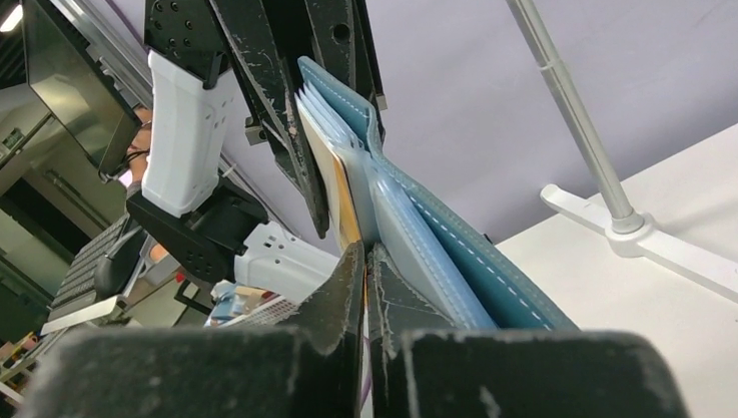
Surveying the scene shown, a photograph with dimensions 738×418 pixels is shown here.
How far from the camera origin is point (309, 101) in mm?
163

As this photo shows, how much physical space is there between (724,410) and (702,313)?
3.91 inches

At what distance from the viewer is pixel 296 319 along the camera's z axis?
0.268 feet

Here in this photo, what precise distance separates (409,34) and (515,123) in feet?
0.69

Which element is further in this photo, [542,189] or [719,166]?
[542,189]

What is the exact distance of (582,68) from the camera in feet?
1.99

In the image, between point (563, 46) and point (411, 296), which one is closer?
point (411, 296)

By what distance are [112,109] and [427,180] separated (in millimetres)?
471

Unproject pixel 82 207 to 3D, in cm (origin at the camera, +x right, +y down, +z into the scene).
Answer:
(-310.8, -1.2, 467.3)

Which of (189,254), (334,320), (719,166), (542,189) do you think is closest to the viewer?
(334,320)

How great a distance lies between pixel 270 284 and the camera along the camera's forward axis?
45.7cm

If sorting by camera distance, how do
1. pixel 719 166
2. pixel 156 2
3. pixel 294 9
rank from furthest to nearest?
1. pixel 719 166
2. pixel 156 2
3. pixel 294 9

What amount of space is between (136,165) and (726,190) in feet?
2.67

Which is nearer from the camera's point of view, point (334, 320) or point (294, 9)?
point (334, 320)

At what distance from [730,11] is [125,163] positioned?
896mm

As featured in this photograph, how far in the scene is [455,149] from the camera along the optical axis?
0.69 metres

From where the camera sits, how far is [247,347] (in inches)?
1.34

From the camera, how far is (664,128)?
0.63 metres

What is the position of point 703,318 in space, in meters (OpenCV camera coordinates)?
(0.322, 0.105, 0.414)

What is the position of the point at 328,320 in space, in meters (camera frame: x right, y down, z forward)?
(-0.008, 0.021, 0.082)

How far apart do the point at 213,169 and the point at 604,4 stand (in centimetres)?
53.7

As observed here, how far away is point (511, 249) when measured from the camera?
2.239ft

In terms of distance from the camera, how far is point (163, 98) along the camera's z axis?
1.125 ft
